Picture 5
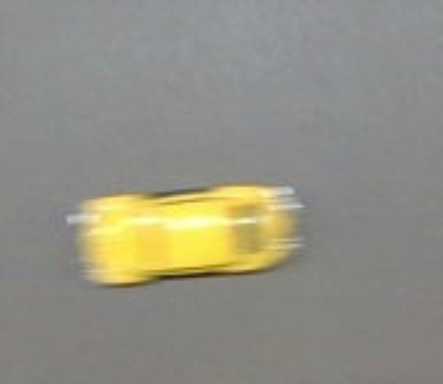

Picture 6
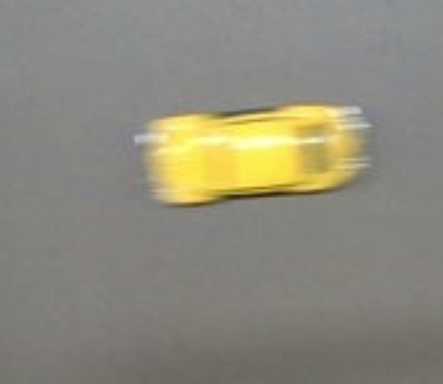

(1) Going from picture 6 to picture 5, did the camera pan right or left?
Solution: Right.
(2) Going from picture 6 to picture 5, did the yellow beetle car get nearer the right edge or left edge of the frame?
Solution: Left edge.
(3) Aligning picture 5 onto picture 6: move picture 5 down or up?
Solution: Up.
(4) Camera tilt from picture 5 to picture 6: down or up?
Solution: Down.
